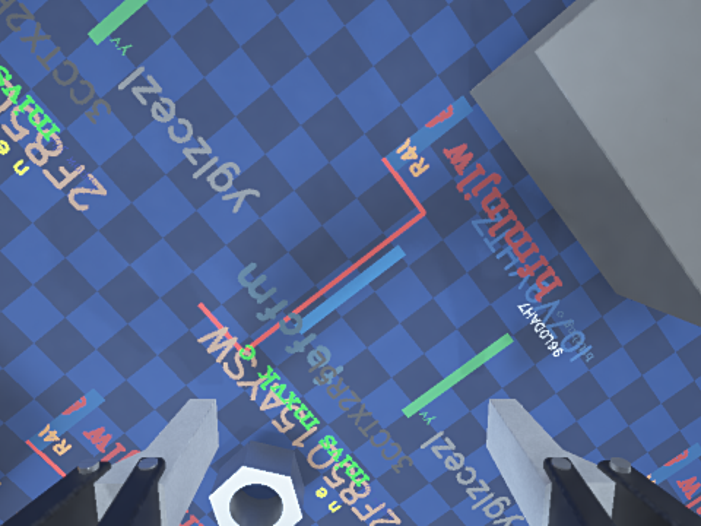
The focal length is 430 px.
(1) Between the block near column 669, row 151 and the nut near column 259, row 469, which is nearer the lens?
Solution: the block
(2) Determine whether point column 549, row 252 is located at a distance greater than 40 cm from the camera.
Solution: no
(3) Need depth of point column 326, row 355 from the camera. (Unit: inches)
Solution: 6.9 in
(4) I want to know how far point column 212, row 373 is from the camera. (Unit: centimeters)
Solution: 17.4 cm
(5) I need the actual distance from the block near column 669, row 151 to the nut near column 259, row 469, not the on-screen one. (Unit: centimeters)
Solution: 16.8 cm
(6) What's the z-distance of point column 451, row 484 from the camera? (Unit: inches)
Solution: 7.5 in
